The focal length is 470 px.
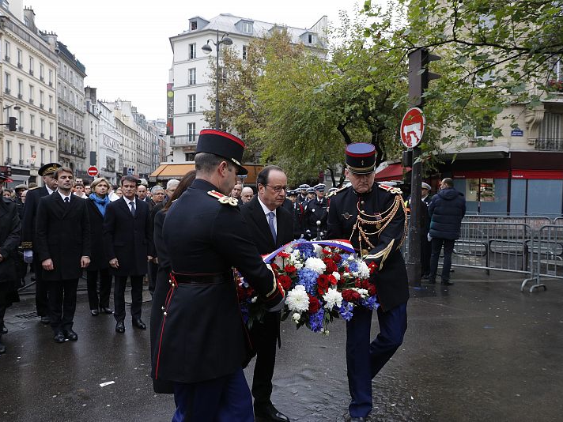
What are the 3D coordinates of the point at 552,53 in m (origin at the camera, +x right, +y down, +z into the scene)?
(4.18, -2.43, 7.25)

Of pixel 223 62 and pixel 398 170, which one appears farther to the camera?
pixel 223 62

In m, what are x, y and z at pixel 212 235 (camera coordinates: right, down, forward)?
(-0.39, 0.14, 2.63)

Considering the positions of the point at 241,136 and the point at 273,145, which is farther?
the point at 241,136

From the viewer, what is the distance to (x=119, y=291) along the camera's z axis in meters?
6.75

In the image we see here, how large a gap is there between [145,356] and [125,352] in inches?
12.6

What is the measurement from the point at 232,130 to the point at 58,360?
3726cm

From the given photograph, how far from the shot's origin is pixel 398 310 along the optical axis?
3997 mm

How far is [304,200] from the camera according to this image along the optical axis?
16.2 m

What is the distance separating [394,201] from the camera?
13.5 ft

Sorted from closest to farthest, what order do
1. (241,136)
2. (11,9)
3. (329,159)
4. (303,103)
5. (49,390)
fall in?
(49,390), (303,103), (329,159), (241,136), (11,9)

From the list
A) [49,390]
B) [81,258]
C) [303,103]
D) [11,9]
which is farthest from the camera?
[11,9]

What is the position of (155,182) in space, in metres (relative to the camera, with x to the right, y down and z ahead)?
(-10.04, -2.30, 37.23)

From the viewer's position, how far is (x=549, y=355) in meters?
5.67

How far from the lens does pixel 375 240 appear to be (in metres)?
4.11

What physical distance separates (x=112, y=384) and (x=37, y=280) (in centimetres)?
332

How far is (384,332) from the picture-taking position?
402 cm

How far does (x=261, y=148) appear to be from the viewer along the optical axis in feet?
122

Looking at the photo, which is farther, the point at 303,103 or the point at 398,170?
the point at 398,170

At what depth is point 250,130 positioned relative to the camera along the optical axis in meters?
32.2

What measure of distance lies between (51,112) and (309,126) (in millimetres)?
47264

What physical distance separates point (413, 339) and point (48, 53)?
60.4 metres

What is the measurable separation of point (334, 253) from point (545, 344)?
399 cm
